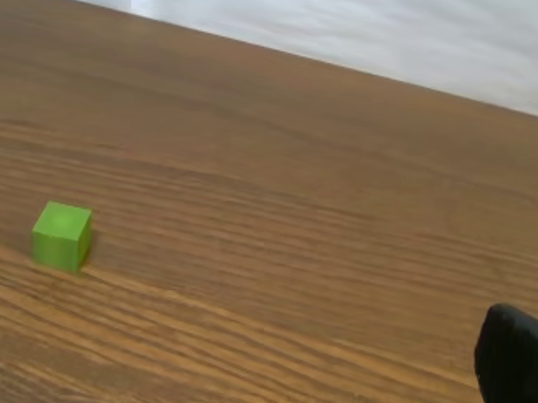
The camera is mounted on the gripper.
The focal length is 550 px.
How far should you strafe to line up with the green cube (mm)? Count right as positive.
-86
Given the gripper's current pointing direction, how far ahead of the fingertips is the green cube (mm)?
185
